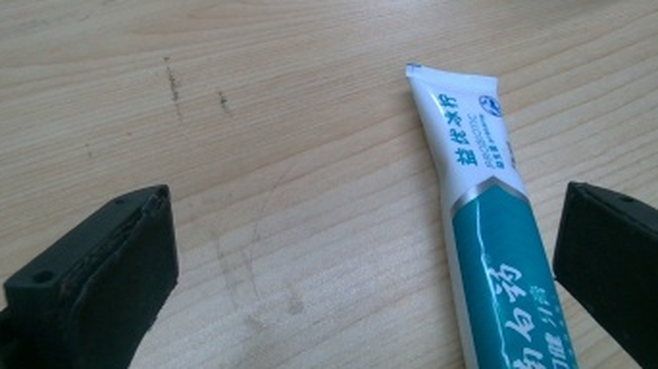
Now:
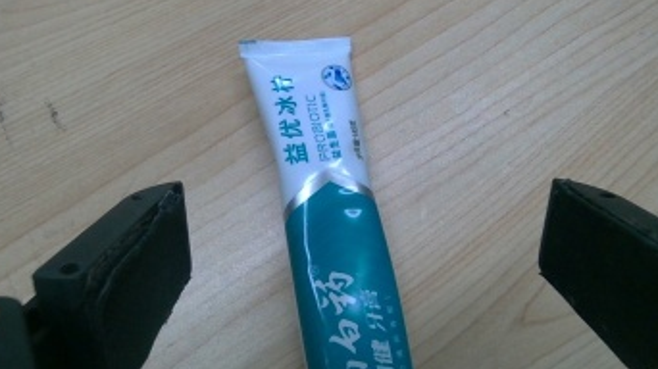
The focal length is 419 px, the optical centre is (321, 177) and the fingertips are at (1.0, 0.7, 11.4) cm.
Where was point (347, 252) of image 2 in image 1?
[514, 249]
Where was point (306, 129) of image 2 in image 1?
[471, 140]
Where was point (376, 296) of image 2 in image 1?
[544, 293]
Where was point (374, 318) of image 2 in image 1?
[545, 312]
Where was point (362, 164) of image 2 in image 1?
[519, 178]
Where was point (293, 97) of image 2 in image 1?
[458, 112]
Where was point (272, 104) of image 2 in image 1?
[441, 115]
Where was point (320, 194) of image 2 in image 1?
[489, 194]
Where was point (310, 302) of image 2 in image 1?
[483, 287]
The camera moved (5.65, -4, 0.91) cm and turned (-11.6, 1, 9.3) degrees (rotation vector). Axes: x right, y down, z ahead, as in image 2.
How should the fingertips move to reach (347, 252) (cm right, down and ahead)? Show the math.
Same point in image 1: (514, 249)
Lens distortion: small
Without the rotation = (514, 249) rotated by (11.6, -1, -9.3) degrees = (506, 133)
Parallax in x = 506 - 347 = 159 px
Pixels from centre = 506 - 321 = 185 px
Depth = (focal length * move right - pixels from centre * move ahead) / parallax = (419 * 5.65 - 185 * 0.91) / 159 = (2367.35 - 168.35) / 159 = 2199 / 159 = 13.8 cm
Right of the camera = (x - centre x) * depth / focal length = (347 - 321) * 13.8 / 419 = 0.9 cm
Down from the camera = (y - centre y) * depth / focal length = (252 - 177) * 13.8 / 419 = 2.5 cm
From the fingertips = (right, down, depth) - fingertips = (0.9, 2.5, 13.8) - (1.0, 0.7, 11.4) = (-0.1, 1.8, 2.4) cm
Between the fingers? no
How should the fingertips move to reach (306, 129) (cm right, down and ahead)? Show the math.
Same point in image 1: (471, 140)
Lens distortion: small
Without the rotation = (471, 140) rotated by (11.6, -1, -9.3) degrees = (454, 28)
Parallax in x = 454 - 306 = 148 px
Pixels from centre = 454 - 321 = 133 px
Depth = (focal length * move right - pixels from centre * move ahead) / parallax = (419 * 5.65 - 133 * 0.91) / 148 = (2367.35 - 121.03) / 148 = 2246.32 / 148 = 15.2 cm
Right of the camera = (x - centre x) * depth / focal length = (306 - 321) * 15.2 / 419 = -0.5 cm
Down from the camera = (y - centre y) * depth / focal length = (129 - 177) * 15.2 / 419 = -1.7 cm
From the fingertips = (right, down, depth) - fingertips = (-0.5, -1.7, 15.2) - (1.0, 0.7, 11.4) = (-1.5, -2.4, 3.8) cm
Between the fingers? no
